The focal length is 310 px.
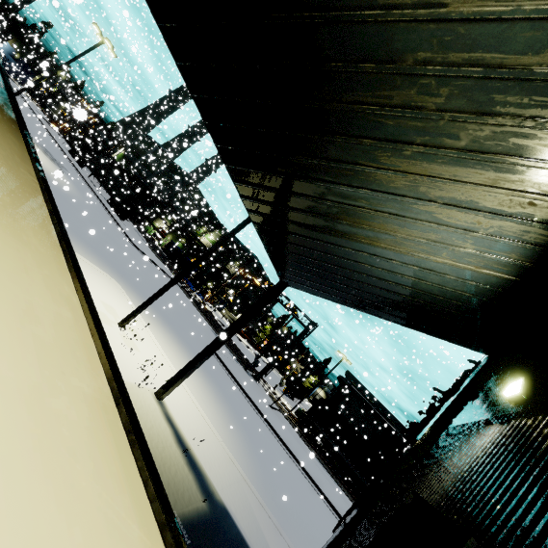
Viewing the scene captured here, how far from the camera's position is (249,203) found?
6985 millimetres

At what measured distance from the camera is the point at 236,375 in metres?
25.2

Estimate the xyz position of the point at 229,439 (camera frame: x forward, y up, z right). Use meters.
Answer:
(13.04, -6.93, -1.83)

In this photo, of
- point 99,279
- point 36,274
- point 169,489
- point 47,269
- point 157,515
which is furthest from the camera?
point 99,279

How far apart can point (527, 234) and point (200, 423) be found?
35.2 feet

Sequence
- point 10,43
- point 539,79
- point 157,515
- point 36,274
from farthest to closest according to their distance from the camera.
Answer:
point 10,43, point 539,79, point 36,274, point 157,515

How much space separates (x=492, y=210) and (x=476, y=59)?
2.07 metres

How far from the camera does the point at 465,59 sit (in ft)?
9.35

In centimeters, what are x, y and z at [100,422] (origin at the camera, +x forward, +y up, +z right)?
(95, -45, -52)

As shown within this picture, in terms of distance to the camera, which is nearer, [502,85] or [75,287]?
[75,287]

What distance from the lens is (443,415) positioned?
7239mm

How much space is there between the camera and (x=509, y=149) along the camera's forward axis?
3.35 meters

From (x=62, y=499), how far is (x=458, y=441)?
5893 mm

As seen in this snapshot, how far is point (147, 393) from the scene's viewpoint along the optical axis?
9.18 m

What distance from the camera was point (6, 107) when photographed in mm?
2342

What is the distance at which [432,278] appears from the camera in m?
6.19

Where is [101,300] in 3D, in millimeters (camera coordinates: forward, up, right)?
(11848, -1005, -6453)

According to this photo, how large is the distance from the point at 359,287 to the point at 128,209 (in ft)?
127

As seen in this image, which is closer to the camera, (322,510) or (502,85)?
(502,85)

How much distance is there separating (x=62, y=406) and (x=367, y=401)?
54739 millimetres

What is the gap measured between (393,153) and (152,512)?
4.42 meters

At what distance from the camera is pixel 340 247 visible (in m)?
6.82
